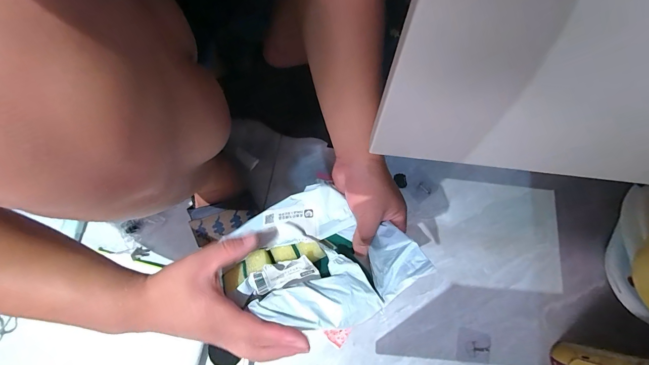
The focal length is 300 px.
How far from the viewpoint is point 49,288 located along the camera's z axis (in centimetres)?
26.9

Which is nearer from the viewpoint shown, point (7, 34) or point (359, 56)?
point (7, 34)

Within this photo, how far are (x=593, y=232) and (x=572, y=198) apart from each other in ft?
0.233

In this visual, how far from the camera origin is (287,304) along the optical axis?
0.308 meters

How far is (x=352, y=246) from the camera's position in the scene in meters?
0.399

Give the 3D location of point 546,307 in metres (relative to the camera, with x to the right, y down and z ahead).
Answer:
(0.399, 0.224, 0.541)

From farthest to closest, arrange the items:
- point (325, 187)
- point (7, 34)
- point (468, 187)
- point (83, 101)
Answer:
point (468, 187), point (325, 187), point (83, 101), point (7, 34)

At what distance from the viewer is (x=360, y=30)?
334 millimetres

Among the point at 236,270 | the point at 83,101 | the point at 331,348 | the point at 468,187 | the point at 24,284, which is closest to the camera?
the point at 83,101

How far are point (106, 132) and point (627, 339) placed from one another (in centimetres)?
75.7

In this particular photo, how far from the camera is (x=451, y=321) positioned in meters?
0.541

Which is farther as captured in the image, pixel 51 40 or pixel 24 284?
pixel 24 284

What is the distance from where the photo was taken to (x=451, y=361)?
0.519m

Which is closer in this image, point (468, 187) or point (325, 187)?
point (325, 187)

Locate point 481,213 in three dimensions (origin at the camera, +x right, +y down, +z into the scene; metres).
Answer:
(0.322, 0.064, 0.615)

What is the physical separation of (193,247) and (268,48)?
448 millimetres

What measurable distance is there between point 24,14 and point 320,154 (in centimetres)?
54.5

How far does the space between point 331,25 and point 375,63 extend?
66 millimetres

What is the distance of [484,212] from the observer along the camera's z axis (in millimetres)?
617

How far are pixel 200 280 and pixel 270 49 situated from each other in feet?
1.726

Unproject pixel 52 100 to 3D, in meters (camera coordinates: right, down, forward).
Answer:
(-0.114, -0.034, 0.127)

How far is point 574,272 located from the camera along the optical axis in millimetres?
574

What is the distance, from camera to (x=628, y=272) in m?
0.453
